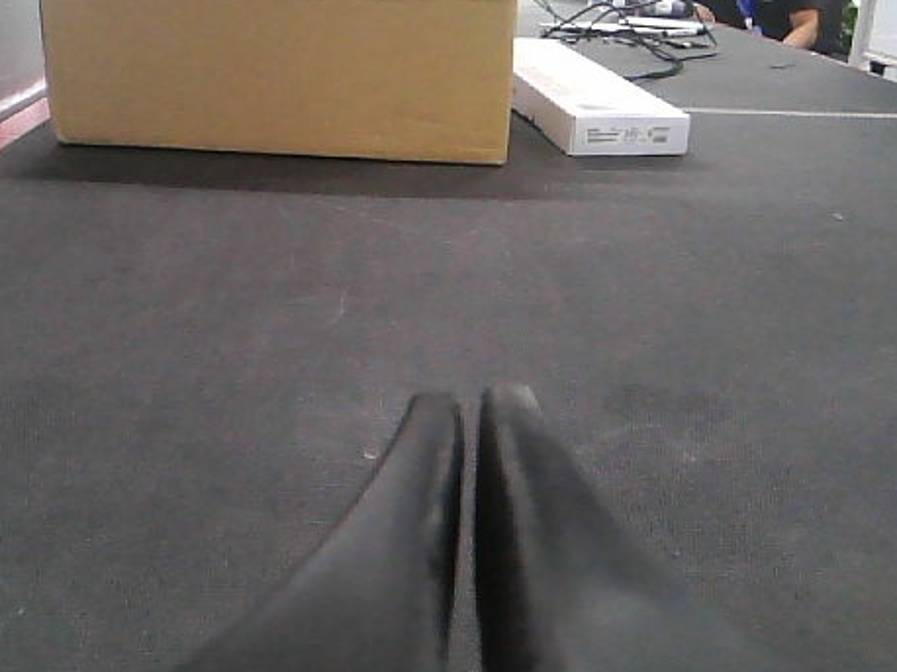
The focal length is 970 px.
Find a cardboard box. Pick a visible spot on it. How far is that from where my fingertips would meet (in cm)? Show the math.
Where the fingertips would meet: pixel (479, 454), depth ≈ 12.0 cm
Cardboard box: pixel (212, 20), depth ≈ 92.9 cm
Forward = object depth − fingertip depth = 92.9 − 12.0 = 80.9 cm
Right of the fingertips ≈ -25.4 cm
Down from the fingertips ≈ -21.3 cm
Distance = √(forward² + right² + down²) = √(80.9² + (-25.4)² + (-21.3)²) = 87.4 cm
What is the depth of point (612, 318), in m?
0.639
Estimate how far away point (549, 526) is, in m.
0.085
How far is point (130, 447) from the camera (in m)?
0.462
